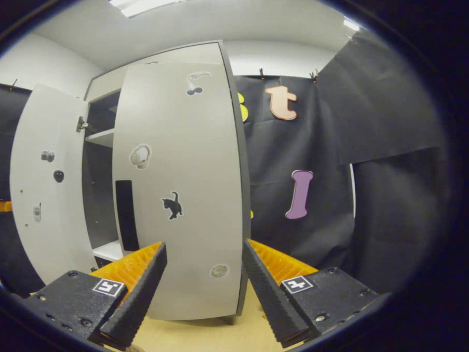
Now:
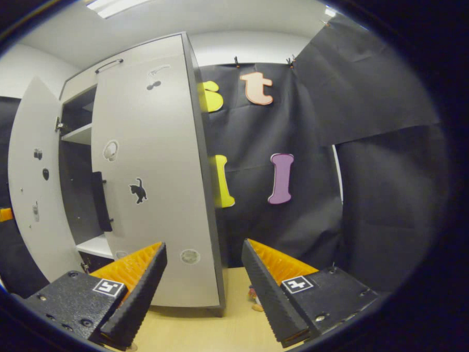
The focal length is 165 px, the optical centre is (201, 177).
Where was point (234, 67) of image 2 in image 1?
[259, 79]
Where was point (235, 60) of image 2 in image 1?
[260, 71]
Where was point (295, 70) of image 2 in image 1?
[318, 86]
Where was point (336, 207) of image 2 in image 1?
[348, 224]
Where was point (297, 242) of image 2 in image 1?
[309, 256]
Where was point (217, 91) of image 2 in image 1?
[242, 103]
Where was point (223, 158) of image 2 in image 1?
hidden
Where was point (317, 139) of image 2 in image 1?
[337, 157]
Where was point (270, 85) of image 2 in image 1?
[294, 99]
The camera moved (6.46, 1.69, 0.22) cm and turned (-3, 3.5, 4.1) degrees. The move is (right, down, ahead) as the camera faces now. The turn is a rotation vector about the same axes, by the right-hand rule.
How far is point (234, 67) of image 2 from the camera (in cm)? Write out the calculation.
Same point in image 1: (259, 79)
Lens distortion: too large to triangulate
Estimated depth ≈ 86.7 cm
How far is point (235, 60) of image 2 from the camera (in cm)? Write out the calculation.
Same point in image 1: (260, 71)
Lens distortion: too large to triangulate
Estimated depth ≈ 85.7 cm
